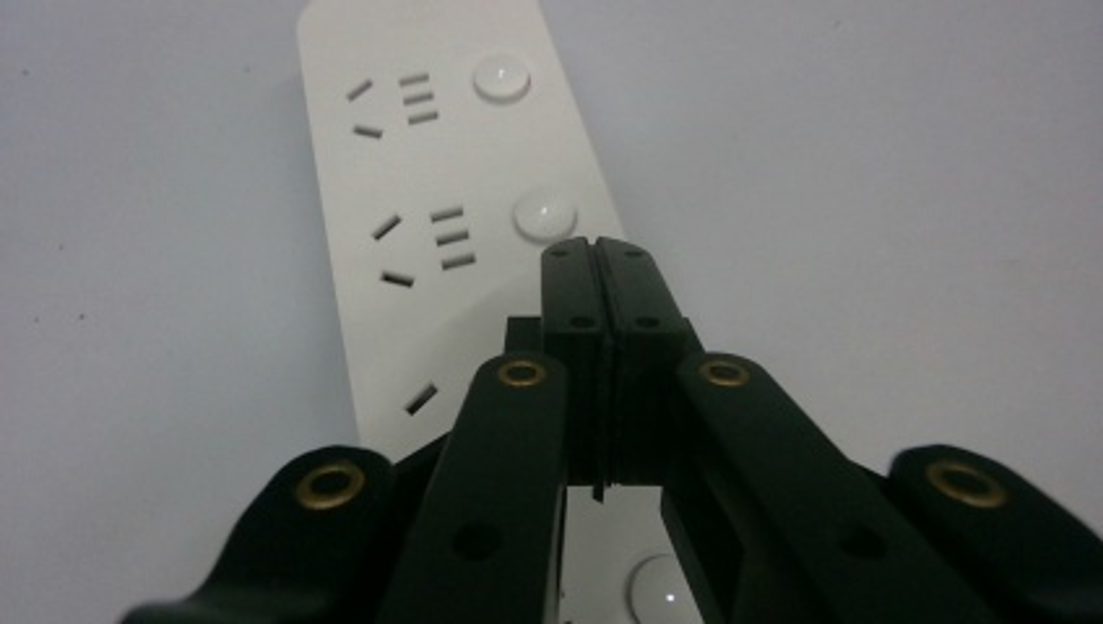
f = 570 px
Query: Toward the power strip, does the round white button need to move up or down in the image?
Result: down
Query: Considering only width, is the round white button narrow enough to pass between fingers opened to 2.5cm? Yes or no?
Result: yes
